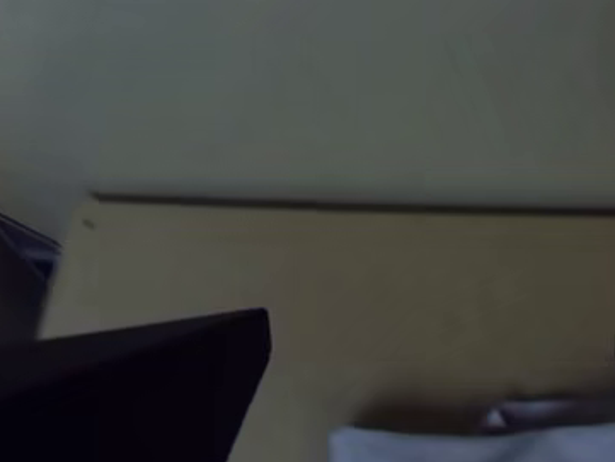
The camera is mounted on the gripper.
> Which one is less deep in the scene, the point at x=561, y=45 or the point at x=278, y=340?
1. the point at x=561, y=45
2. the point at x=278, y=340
1. the point at x=561, y=45
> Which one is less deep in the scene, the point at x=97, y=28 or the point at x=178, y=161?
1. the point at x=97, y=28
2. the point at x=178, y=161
1. the point at x=97, y=28
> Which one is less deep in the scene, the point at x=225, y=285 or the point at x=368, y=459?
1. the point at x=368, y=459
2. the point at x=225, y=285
1. the point at x=368, y=459
